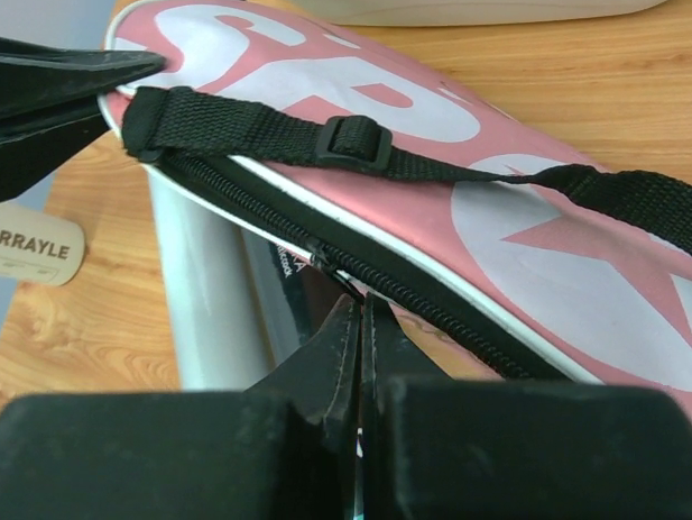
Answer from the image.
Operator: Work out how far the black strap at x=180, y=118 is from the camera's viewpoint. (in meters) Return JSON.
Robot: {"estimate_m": 0.143}
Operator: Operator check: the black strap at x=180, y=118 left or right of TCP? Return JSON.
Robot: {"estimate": "left"}
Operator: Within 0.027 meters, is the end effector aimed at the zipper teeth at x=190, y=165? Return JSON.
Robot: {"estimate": false}
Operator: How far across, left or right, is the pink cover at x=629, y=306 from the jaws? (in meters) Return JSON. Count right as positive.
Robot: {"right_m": 0.080}
